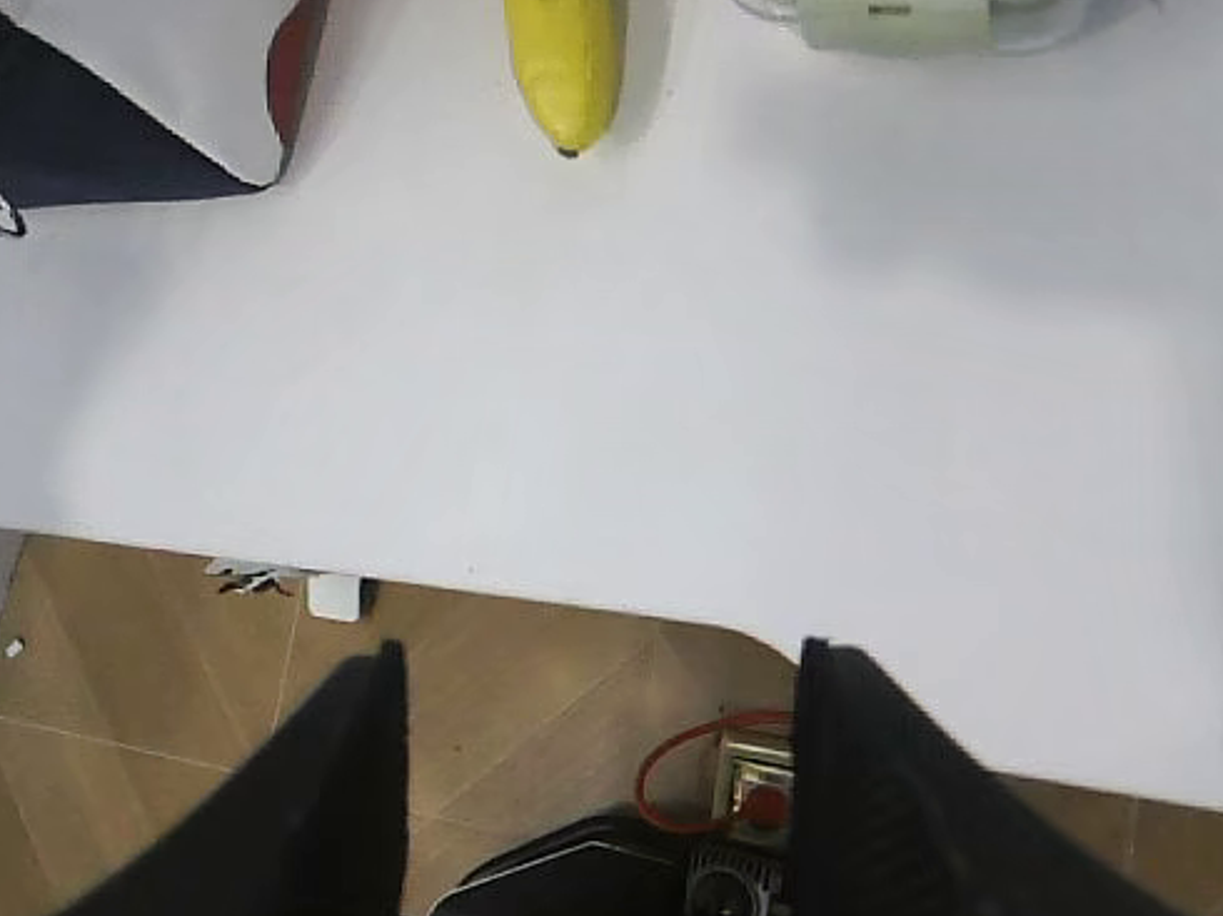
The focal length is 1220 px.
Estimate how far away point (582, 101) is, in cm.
35.3
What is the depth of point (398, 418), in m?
0.388
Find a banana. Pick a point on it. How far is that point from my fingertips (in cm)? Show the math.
Where the fingertips would meet: at (593, 730), depth ≈ 12.1 cm
Banana: at (562, 26), depth ≈ 35.1 cm
Forward = object depth − fingertip depth = 35.1 − 12.1 = 23.0 cm
Right of the fingertips ≈ -1.1 cm
Down from the fingertips ≈ -15.3 cm
Straight-line distance = √(forward² + right² + down²) = √(23.0² + (-1.1)² + (-15.3)²) = 27.6 cm
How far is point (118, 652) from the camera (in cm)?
142.9
